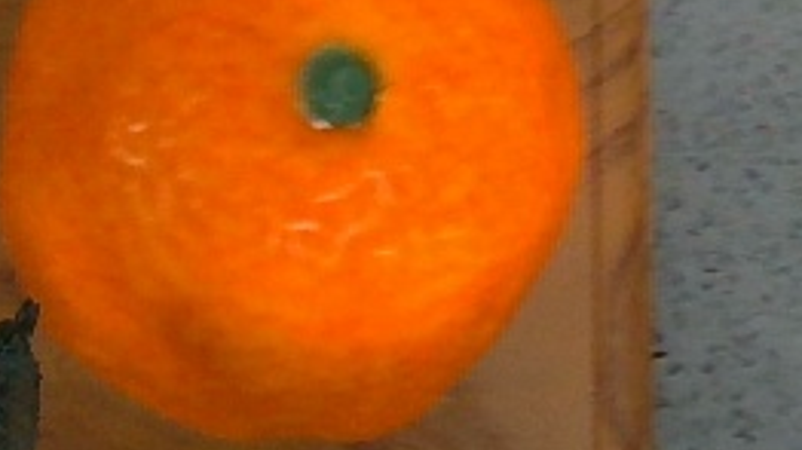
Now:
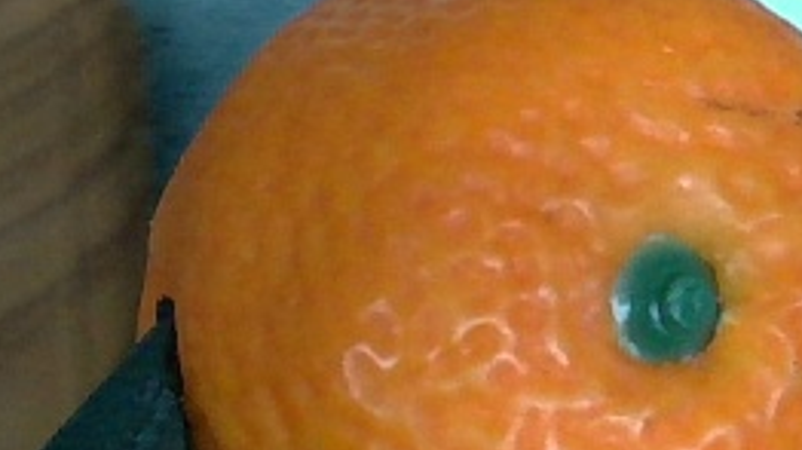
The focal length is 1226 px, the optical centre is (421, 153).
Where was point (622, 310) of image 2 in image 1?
moved
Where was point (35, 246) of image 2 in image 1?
hidden
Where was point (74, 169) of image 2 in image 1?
[596, 61]
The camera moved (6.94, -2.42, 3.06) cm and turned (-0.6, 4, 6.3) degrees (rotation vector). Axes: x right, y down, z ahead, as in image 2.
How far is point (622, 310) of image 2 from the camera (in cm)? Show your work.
In image 1: it moved, so can't triangulate
Depth ≈ 8.4 cm
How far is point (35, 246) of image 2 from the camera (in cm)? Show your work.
In image 1: hidden, so can't triangulate
Depth ≈ 19.1 cm
